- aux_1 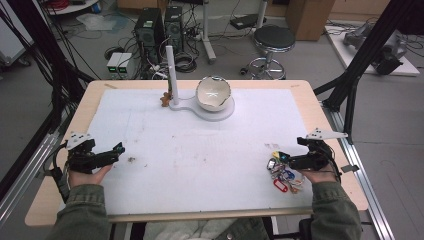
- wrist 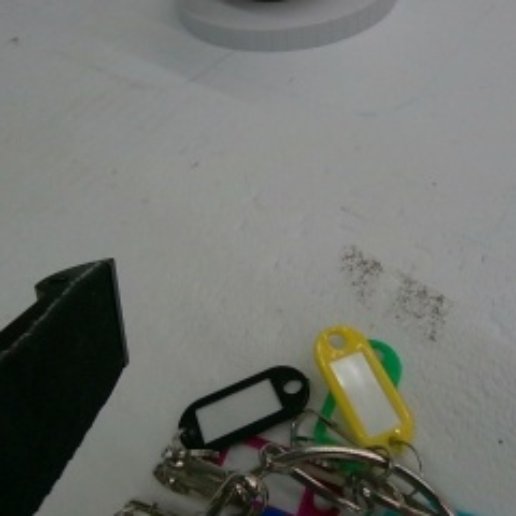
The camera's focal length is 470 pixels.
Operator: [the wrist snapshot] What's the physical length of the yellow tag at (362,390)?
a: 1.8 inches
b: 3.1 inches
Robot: a
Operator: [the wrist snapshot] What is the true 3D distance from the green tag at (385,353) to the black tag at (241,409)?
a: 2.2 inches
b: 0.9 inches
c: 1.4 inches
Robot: a
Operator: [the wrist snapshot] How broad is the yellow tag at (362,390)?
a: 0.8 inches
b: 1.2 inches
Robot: a
